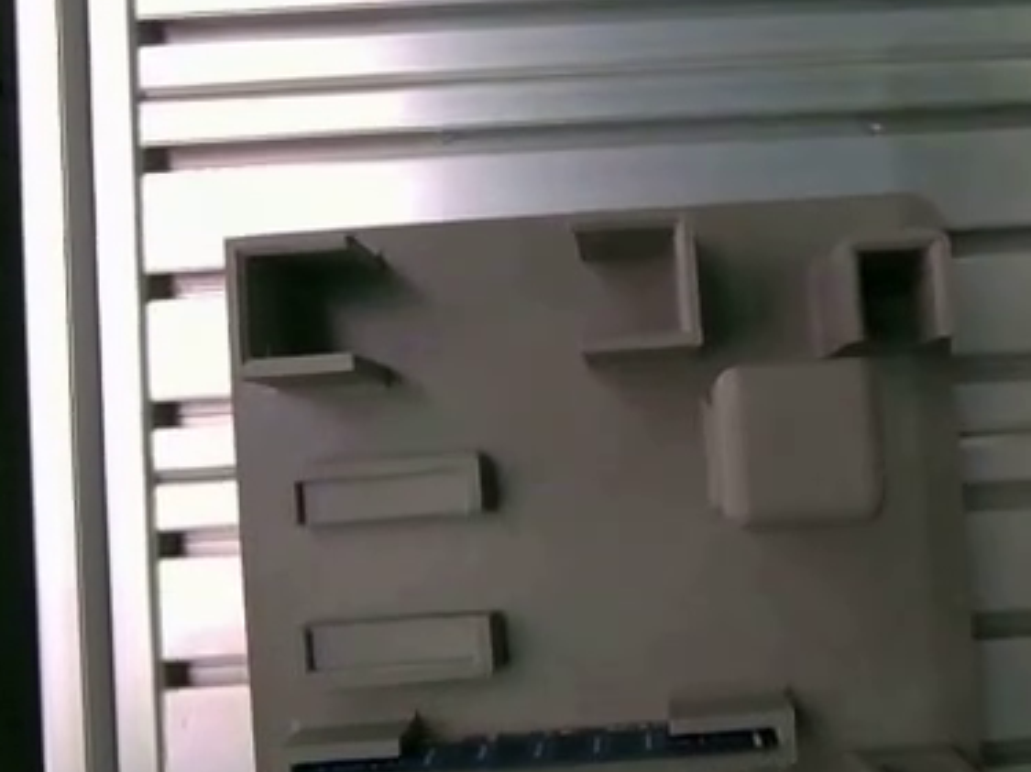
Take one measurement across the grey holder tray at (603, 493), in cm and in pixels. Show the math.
True size ≈ 21.4 cm
Edge pixels: (244, 590), (958, 543)
Size in pixels = √((958 - 244)² + (590 - 543)²) = 716 px
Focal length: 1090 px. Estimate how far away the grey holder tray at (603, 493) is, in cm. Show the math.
Distance = focal length × true size / size in pixels = 1090 × 21.4 / 716 = 32.6 cm
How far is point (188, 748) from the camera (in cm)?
32.9
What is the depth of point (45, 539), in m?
0.33
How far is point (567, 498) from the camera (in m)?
0.33
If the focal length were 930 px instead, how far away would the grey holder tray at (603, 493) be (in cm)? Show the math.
Distance = focal length × true size / size in pixels = 930 × 21.4 / 716 = 27.8 cm
